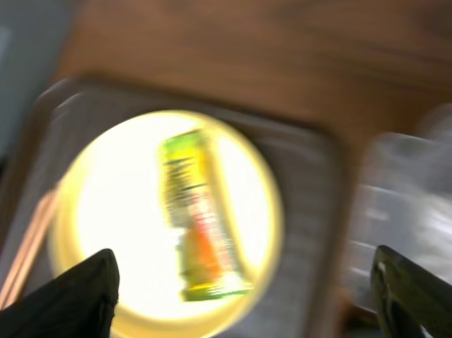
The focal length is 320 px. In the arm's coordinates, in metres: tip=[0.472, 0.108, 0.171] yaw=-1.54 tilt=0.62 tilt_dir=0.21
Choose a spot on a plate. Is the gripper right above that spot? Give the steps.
Plate: at (112, 209)
Spot straight below the gripper: (266, 239)
Gap right in the picture ≈ -0.135 m
Gap up in the picture ≈ 0.023 m
Picture right, in the arm's axes = (cos(yaw), sin(yaw)) = (cos(-1.54), sin(-1.54)) = (0.031, -1.000)
Picture up, in the arm's axes = (-sin(yaw), cos(yaw)) = (1.000, 0.031)
Move = gap right × picture right + gap up × picture up = -0.135 × (0.031, -1.000) + 0.023 × (1.000, 0.031) = (0.019, 0.136) m
Target = tip + move = (0.472, 0.108) + (0.019, 0.136) = (0.491, 0.244) m
Distance to move = √(0.019² + 0.136²) = 0.137 m
Lined up (within 0.02 m)? 0.137 ≥ 0.02, so no
